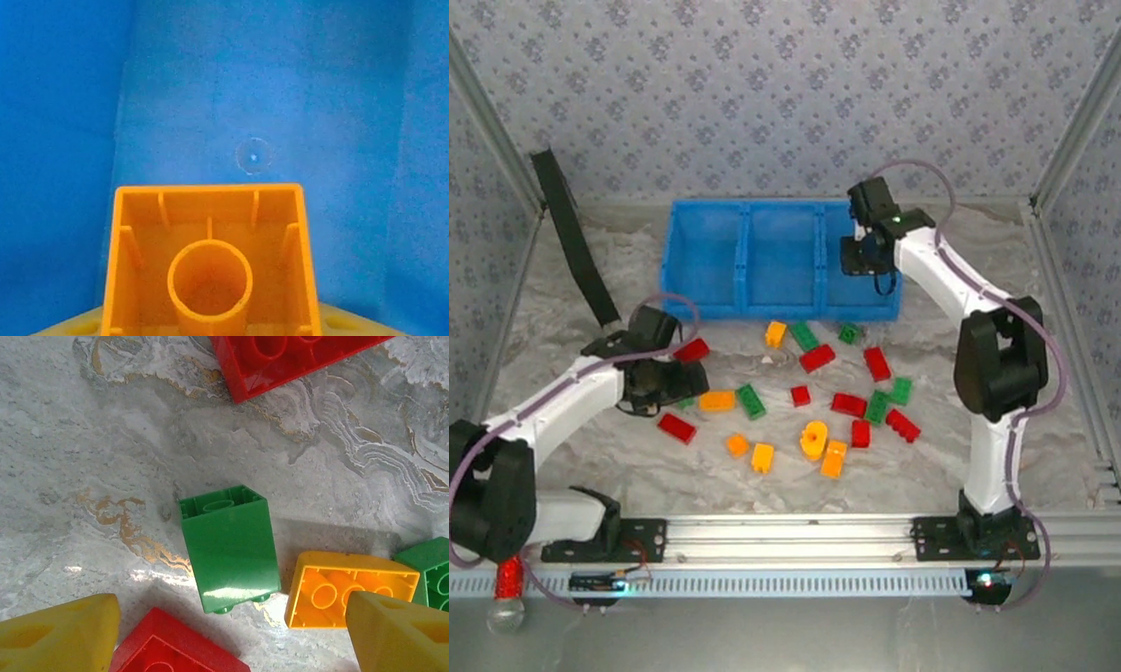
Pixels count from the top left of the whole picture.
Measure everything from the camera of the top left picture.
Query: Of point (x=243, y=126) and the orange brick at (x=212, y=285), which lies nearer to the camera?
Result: The orange brick at (x=212, y=285) is the nearer one.
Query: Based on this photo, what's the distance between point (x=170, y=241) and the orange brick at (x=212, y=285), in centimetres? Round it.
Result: roughly 1 centimetre
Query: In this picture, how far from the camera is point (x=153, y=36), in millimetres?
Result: Around 213 millimetres.
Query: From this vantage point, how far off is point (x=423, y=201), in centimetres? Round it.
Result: I'd say 18 centimetres.
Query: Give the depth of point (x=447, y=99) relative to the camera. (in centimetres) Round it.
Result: Roughly 17 centimetres.
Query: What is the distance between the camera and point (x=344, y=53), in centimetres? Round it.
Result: Around 21 centimetres.
